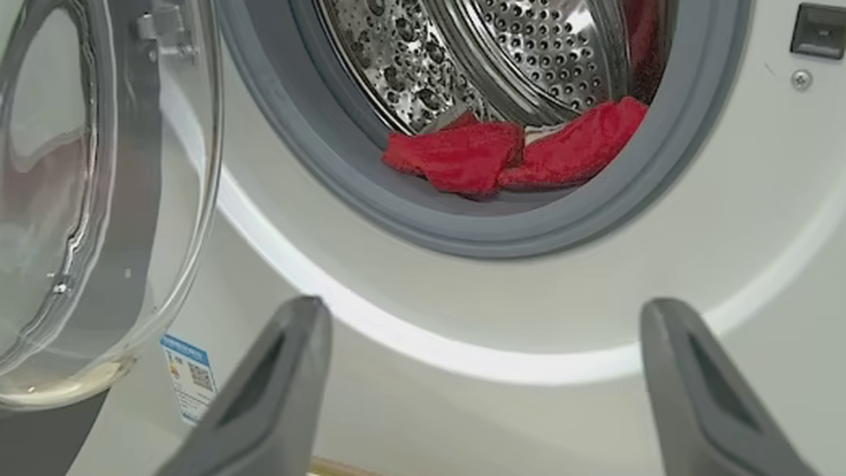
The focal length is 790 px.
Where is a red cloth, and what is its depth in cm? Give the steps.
Pixel: (457, 155)
Edge pixels: (388, 145), (511, 162)
Apparent size = √((511 - 388)² + (162 - 145)²) = 124 px
Real size ≈ 8.0 cm
Depth = focal length · real size / apparent size = 790 · 8.0 / 124 = 51.0 cm
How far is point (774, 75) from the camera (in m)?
0.332
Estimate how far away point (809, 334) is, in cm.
35.8
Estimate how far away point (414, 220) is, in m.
0.478
